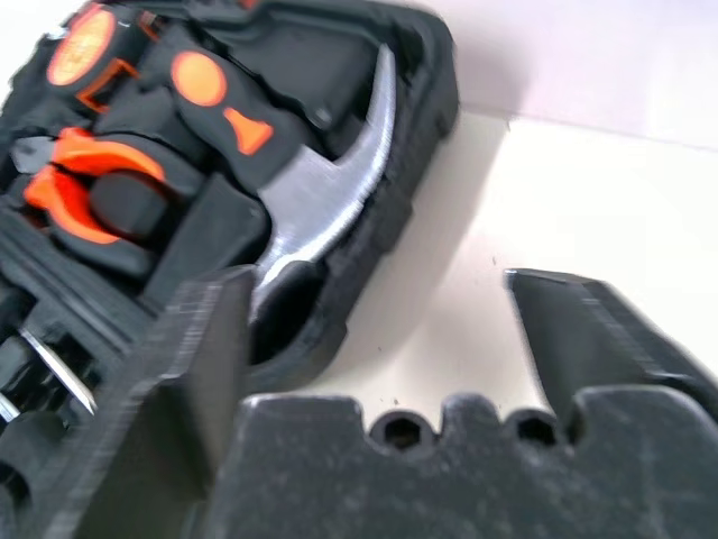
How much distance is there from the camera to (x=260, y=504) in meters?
0.044

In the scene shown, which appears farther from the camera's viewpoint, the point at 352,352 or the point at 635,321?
the point at 352,352

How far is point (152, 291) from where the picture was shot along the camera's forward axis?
6.19 inches

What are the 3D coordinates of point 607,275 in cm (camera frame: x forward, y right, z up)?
(12.8, 7.3, -0.3)

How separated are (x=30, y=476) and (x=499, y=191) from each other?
185mm

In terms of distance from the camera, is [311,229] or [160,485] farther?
[311,229]

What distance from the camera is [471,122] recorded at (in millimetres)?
164

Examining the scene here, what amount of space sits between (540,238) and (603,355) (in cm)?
7.5

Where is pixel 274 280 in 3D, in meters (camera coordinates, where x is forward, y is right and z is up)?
(0.145, -0.026, -0.005)

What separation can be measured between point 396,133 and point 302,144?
3.6 centimetres

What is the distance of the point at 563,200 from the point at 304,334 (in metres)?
0.091

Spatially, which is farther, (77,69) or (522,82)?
(77,69)

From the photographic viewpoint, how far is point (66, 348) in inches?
6.60

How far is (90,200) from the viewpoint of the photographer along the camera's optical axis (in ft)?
0.631

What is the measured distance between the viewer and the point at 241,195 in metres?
0.160

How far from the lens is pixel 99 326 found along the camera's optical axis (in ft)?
0.526

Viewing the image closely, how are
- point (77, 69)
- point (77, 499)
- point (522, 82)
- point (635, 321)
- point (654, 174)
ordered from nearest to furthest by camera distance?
point (77, 499), point (635, 321), point (654, 174), point (522, 82), point (77, 69)

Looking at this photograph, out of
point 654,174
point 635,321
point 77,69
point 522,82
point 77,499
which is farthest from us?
point 77,69

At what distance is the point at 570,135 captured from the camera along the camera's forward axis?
14.9 centimetres

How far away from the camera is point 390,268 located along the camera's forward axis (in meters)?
0.154

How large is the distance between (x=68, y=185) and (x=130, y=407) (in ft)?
0.583

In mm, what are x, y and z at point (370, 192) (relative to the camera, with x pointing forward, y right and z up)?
(139, 5, 23)

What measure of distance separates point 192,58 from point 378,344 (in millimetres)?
144
